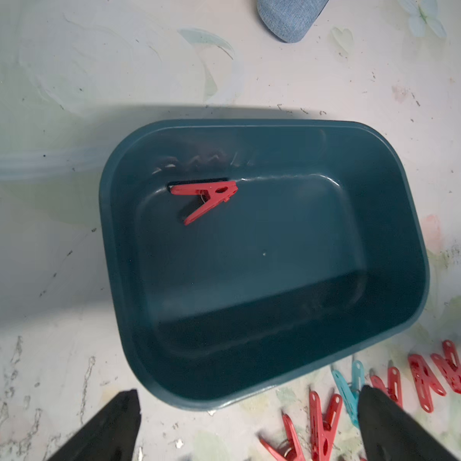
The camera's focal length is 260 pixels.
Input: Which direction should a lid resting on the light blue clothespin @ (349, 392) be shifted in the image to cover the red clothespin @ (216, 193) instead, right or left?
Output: Left
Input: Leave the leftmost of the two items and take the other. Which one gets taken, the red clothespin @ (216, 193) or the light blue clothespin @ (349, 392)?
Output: The light blue clothespin
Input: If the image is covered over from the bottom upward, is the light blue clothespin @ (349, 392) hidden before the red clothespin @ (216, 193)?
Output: Yes
